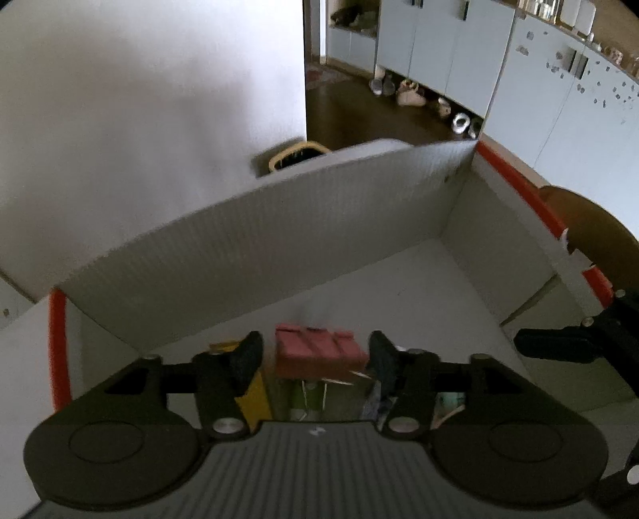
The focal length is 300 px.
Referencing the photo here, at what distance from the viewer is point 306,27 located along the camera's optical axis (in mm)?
2008

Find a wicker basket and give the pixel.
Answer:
[295, 158]

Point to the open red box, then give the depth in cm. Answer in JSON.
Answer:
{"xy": [519, 187], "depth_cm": 14.8}

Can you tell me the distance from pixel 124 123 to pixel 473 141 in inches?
33.24

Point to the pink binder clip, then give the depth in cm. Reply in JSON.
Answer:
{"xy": [319, 349], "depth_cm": 13.6}

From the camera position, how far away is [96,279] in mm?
119

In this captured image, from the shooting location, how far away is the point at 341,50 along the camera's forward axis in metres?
2.030

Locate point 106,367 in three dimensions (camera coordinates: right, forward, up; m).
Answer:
(-0.114, 0.125, -0.056)

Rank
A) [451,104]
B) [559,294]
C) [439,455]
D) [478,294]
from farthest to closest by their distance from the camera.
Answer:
[451,104]
[478,294]
[559,294]
[439,455]

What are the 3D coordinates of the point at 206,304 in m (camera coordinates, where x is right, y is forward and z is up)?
(-0.069, 0.179, -0.025)

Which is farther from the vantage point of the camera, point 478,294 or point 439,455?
point 478,294

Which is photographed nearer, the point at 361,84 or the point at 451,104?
the point at 451,104

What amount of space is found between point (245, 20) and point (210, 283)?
33.20 inches

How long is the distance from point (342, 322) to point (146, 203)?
3.002ft

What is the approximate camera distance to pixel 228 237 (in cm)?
14.6

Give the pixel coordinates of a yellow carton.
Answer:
[250, 393]

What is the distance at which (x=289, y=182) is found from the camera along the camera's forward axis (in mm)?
139

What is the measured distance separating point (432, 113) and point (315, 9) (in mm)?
1355

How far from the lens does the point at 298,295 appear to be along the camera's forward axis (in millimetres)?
219

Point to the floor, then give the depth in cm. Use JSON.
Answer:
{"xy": [373, 116], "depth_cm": 171.8}

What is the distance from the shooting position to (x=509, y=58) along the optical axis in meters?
1.048

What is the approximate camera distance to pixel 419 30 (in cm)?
137.3
